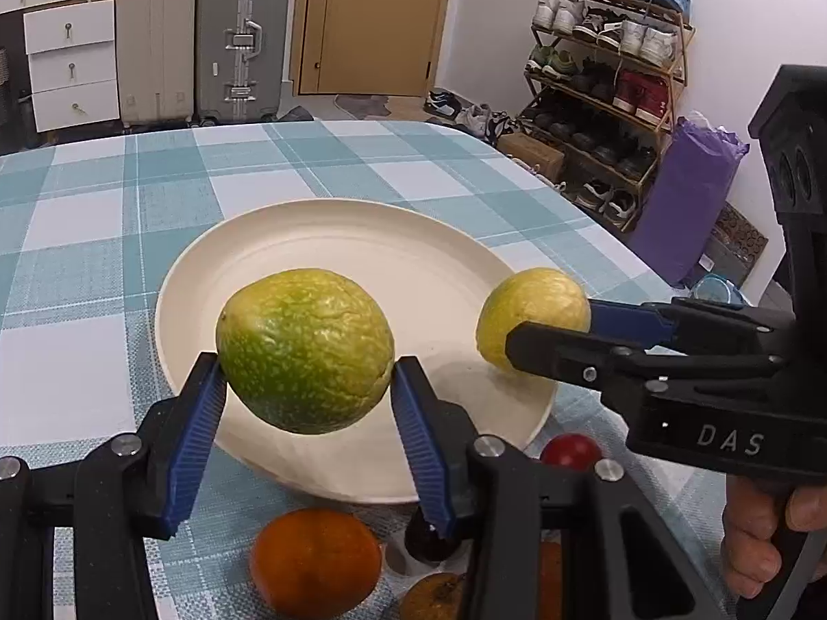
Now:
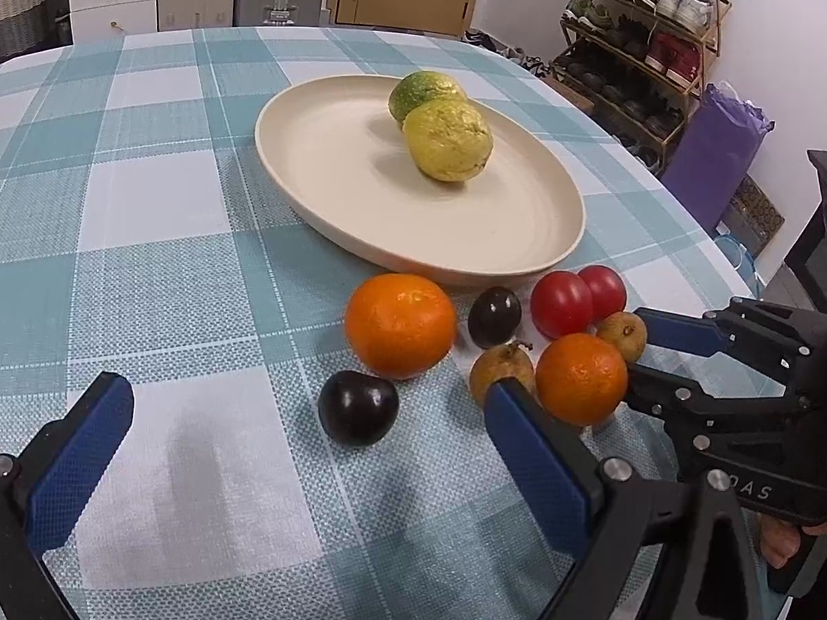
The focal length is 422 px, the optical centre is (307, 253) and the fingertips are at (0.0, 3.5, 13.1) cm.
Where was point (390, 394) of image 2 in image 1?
out of view
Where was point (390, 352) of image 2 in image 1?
[300, 600]
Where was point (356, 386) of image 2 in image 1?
out of view
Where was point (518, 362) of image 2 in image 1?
[449, 604]
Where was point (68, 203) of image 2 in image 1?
out of view
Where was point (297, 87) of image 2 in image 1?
[215, 229]
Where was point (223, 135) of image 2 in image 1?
[136, 292]
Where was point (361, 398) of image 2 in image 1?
out of view
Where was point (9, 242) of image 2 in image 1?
out of view
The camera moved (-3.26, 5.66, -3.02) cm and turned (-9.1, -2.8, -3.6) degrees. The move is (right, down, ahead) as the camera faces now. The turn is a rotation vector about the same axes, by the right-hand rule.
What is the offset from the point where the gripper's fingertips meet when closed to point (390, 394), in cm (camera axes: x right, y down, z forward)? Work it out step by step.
Match in image 1: out of view, so can't triangulate
Estimated depth ≈ 12.8 cm
Right of the camera ≈ 2.7 cm
Down from the camera ≈ 4.5 cm
Offset = (right, down, depth) - fingertips = (2.7, 4.5, 12.8) - (0.0, 3.5, 13.1) = (2.7, 1.0, -0.3) cm
Between the fingers? maybe
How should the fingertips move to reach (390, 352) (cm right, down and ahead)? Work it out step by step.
Match in image 1: (300, 600)
Lens distortion: too large to triangulate
Estimated depth ≈ 13.7 cm
Right of the camera = (x - centre x) × depth / focal length = (390 - 307) × 13.7 / 422 = 2.7 cm
Down from the camera = (y - centre y) × depth / focal length = (352 - 253) × 13.7 / 422 = 3.2 cm
Offset = (right, down, depth) - fingertips = (2.7, 3.2, 13.7) - (0.0, 3.5, 13.1) = (2.7, -0.3, 0.6) cm
Between the fingers? maybe
